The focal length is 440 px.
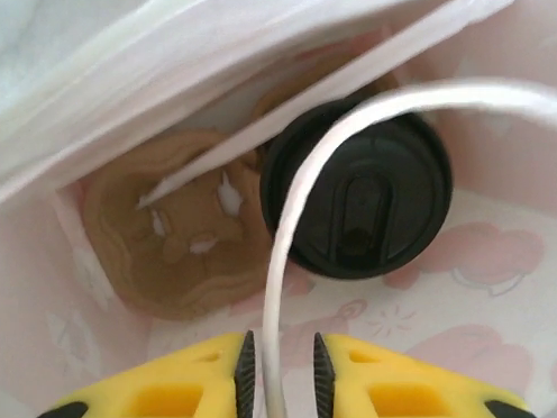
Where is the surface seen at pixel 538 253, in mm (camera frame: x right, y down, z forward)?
(103, 18, 174)

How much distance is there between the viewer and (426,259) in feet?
0.69

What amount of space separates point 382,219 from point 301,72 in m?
0.12

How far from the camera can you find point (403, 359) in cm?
7.8

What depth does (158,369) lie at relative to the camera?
0.245 ft

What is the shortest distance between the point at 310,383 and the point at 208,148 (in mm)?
149

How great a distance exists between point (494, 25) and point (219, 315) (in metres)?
0.21

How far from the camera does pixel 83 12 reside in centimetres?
26.4

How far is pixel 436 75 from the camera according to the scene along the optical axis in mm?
224

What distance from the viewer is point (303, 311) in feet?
0.71

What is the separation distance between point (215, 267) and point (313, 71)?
0.14 meters

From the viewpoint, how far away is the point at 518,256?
0.18 metres

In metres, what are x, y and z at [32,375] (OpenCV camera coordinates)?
(-0.071, 0.048, 0.128)

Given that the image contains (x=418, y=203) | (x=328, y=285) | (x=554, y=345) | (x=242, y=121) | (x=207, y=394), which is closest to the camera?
(x=207, y=394)

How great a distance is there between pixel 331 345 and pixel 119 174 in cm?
20.7

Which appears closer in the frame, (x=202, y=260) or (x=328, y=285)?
(x=328, y=285)

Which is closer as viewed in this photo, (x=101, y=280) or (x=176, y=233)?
(x=101, y=280)

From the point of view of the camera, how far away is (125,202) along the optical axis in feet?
0.89

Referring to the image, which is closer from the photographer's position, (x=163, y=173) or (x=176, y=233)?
(x=163, y=173)

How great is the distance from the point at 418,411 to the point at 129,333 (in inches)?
8.23

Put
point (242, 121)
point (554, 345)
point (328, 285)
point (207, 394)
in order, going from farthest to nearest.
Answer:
point (242, 121) > point (328, 285) > point (554, 345) > point (207, 394)

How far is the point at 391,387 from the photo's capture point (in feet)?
0.23

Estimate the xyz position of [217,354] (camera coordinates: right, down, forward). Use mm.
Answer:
(-11, 26, 81)
